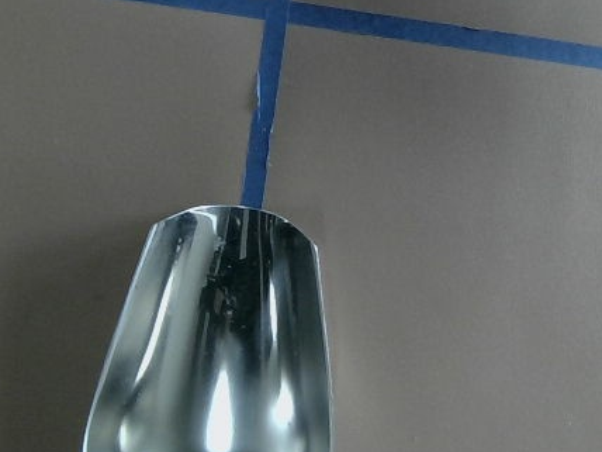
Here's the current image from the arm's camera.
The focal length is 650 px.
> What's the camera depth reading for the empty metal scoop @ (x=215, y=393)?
272 millimetres
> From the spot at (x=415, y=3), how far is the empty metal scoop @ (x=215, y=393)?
194 millimetres
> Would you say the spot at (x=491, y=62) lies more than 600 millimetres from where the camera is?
No
